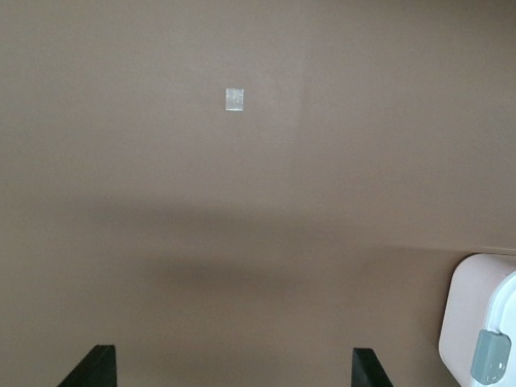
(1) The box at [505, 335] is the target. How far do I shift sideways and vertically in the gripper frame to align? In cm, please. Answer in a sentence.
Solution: To line the gripper up with the box at [505, 335] in its own frame, it should move 30.3cm to the right and 12.1cm down.
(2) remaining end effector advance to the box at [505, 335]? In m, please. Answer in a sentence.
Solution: Counting only the direction the gripper points, the box at [505, 335] is ahead of the jaw tips by 0.302m.
